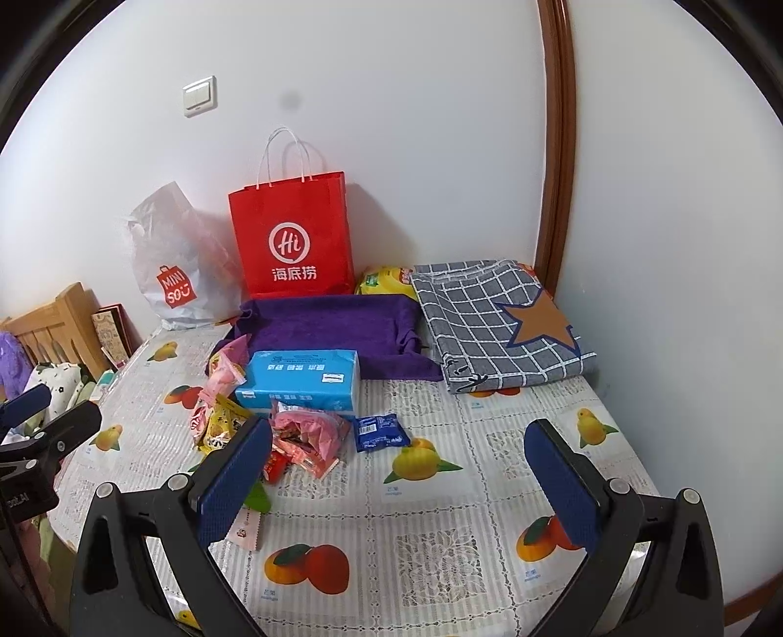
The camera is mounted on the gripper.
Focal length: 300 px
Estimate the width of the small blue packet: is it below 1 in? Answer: no
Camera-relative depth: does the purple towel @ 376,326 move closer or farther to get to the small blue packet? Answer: closer
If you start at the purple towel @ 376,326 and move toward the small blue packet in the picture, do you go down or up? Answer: down
